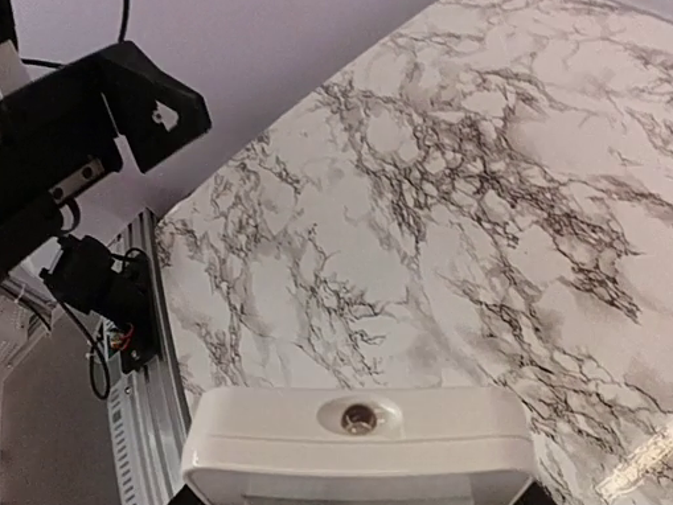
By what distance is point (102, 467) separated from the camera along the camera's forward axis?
474mm

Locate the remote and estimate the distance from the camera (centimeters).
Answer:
(357, 455), 5.4 centimeters

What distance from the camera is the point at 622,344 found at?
10.84 inches

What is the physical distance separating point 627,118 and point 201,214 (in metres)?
0.553

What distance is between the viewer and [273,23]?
0.620 metres

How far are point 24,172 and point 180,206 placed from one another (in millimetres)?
518

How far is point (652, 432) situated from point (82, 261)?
1.920ft

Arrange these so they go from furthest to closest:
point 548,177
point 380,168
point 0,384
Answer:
point 0,384 → point 380,168 → point 548,177

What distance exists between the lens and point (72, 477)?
49.2 centimetres

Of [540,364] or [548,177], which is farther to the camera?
[548,177]

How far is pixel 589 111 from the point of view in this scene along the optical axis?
1.275ft

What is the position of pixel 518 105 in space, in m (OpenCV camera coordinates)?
(0.194, -0.157, 0.441)

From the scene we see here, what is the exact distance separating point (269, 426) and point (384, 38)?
0.751m

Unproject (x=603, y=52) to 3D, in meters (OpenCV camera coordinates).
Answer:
(0.299, -0.224, 0.416)

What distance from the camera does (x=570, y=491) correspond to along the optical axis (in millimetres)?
244

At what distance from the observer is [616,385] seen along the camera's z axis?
0.864 feet

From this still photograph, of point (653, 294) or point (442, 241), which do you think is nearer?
point (653, 294)

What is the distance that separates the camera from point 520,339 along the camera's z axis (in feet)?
1.051
